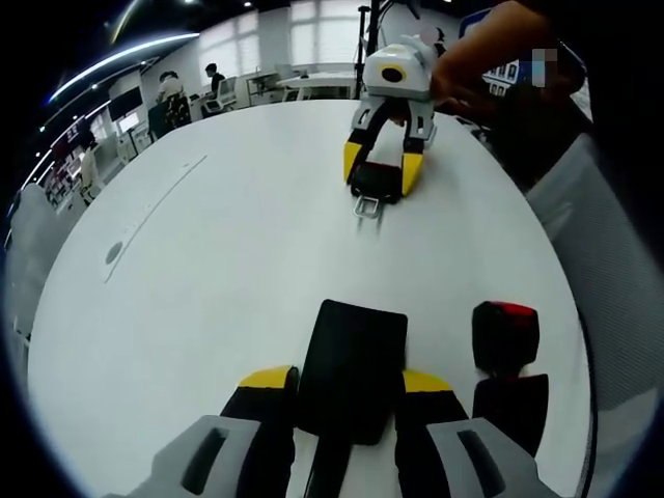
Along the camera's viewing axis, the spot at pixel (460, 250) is 0.18 m out.
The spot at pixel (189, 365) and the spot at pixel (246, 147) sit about 0.36 m from each other.
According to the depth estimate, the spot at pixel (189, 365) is 0.12 m from the camera.
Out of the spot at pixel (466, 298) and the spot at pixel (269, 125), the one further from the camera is the spot at pixel (269, 125).
